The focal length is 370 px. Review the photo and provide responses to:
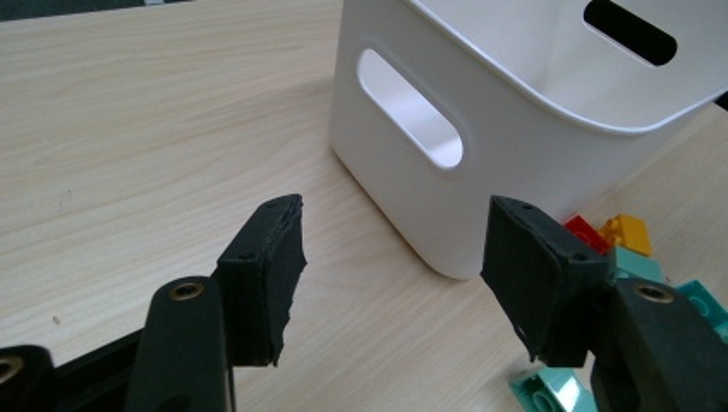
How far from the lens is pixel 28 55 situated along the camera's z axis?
30.3 cm

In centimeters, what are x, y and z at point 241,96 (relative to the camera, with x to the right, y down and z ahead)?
(-10.6, -9.4, 32.2)

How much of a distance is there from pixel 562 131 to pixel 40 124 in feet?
1.095

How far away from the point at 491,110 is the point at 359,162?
0.401ft

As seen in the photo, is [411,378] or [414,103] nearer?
[411,378]

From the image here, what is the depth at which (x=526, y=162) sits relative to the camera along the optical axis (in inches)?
6.03

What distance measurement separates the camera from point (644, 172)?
1.211 ft

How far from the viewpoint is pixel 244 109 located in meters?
0.314

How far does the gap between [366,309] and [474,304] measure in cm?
7.4

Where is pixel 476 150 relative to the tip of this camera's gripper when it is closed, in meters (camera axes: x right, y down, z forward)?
(0.041, -0.033, 0.054)

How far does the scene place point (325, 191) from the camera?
10.97 inches

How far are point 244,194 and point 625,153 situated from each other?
0.222 m

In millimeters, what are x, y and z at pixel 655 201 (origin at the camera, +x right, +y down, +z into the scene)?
(273, -4, 346)

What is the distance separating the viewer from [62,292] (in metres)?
0.203

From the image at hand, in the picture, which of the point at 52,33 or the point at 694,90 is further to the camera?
the point at 52,33

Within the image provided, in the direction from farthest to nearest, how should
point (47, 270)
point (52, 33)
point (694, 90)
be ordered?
1. point (52, 33)
2. point (694, 90)
3. point (47, 270)

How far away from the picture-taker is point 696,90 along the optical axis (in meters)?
0.284

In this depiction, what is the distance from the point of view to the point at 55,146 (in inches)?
10.13

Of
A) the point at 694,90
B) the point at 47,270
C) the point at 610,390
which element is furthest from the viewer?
the point at 694,90

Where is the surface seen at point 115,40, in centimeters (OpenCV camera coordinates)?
(-22.6, -15.1, 33.6)

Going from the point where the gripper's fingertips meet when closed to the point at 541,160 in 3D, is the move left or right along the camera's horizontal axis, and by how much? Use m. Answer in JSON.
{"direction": "right", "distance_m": 0.062}

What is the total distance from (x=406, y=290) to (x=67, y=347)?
0.187m

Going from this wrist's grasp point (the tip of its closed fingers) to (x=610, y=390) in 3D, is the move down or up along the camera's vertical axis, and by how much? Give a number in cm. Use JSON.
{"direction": "down", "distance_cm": 2.3}

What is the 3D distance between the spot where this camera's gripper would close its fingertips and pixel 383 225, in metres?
0.157

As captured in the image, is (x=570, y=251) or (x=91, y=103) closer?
(x=570, y=251)

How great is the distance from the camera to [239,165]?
0.277 m

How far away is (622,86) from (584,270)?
0.347 m
